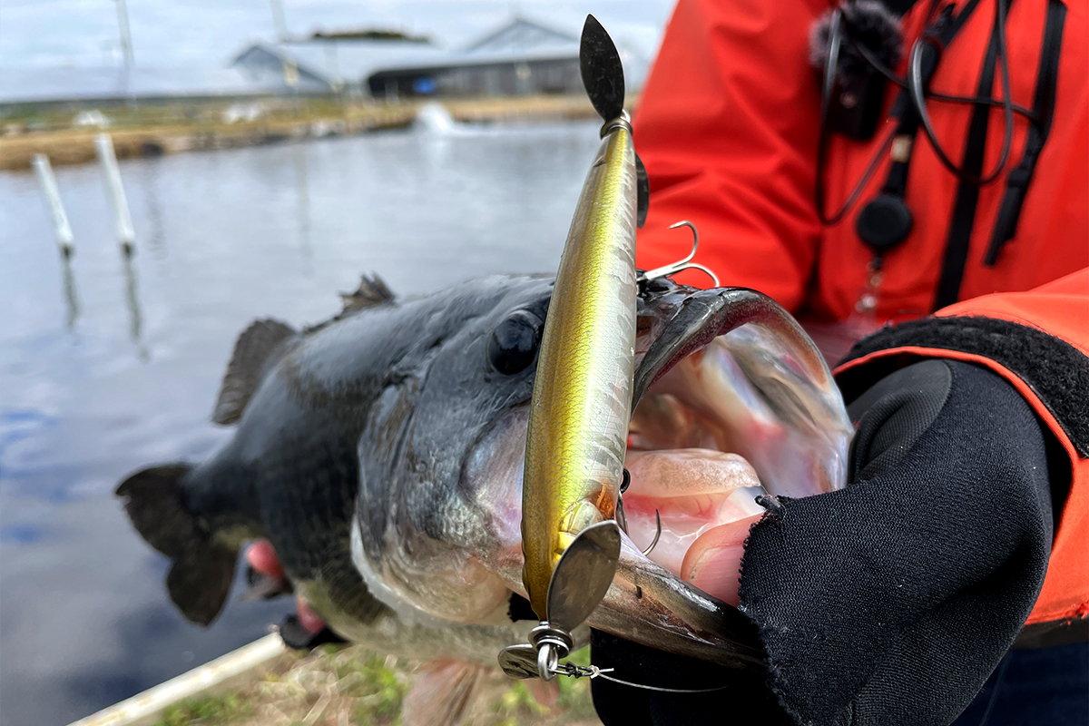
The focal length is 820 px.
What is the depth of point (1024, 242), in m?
0.374
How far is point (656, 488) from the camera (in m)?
0.240
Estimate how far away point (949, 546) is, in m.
0.218
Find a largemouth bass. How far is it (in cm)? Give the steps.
Location: (450, 462)
Opposite edges: (129, 500), (848, 429)
Size in the image = √((848 - 129)² + (500 - 429)²) = 722 px
Physical size ≈ 25.0 cm
Distance = focal length × physical size / size in the image = 820 × 25.0 / 722 = 28.4 cm
